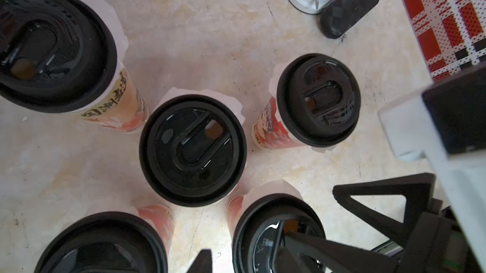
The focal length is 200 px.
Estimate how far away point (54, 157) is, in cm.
29.6
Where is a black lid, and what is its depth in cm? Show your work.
Location: (193, 139)
Edge pixels: (139, 150), (246, 150)
Size in the image = 246 - 139 = 107 px
True size ≈ 8.7 cm
Distance from the camera = focal length × true size / size in the image = 200 × 8.7 / 107 = 16.3 cm
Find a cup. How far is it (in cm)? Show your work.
Location: (310, 113)
Edge pixels: (304, 55), (306, 145)
Size in the image = √((306 - 304)² + (145 - 55)²) = 90 px
True size ≈ 8.5 cm
Distance from the camera = focal length × true size / size in the image = 200 × 8.5 / 90 = 18.9 cm
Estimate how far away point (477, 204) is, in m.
0.085
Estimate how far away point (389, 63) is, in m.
0.452
